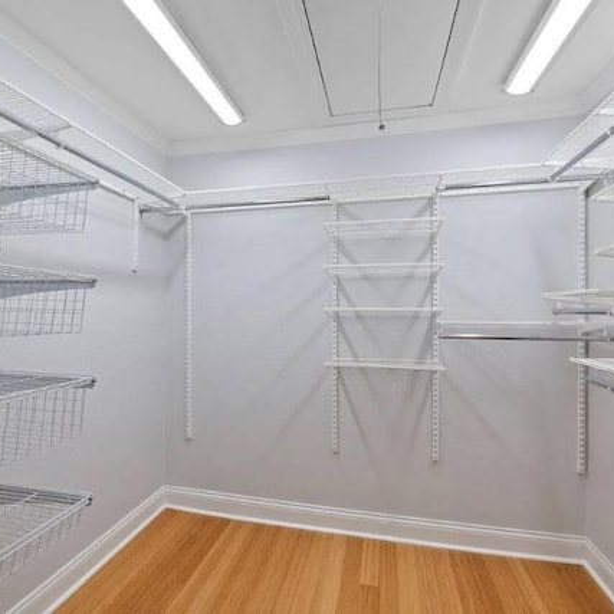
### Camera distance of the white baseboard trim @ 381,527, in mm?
2850

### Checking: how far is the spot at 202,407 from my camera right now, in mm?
3188

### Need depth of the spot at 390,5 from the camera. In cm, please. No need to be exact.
197

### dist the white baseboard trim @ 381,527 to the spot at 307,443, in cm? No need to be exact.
72

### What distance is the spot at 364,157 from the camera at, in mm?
2937

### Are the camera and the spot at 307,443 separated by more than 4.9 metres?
no

